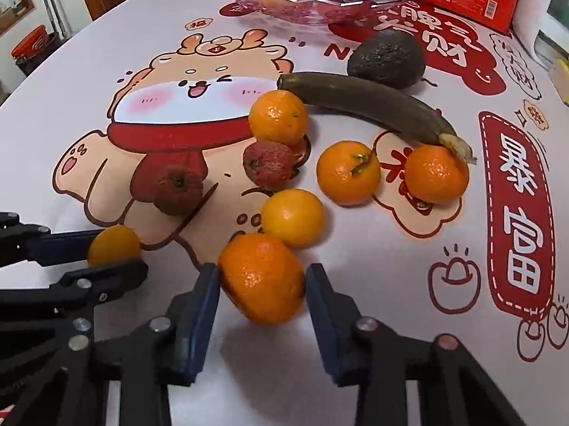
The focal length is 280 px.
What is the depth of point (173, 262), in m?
0.160
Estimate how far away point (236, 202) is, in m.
0.178
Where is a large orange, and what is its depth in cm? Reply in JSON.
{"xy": [262, 274], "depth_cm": 11.3}
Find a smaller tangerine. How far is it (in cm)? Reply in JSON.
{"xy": [348, 169], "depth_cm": 14.9}
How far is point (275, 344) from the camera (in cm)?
13.5
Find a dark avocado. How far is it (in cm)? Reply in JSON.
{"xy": [392, 59], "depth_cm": 19.2}
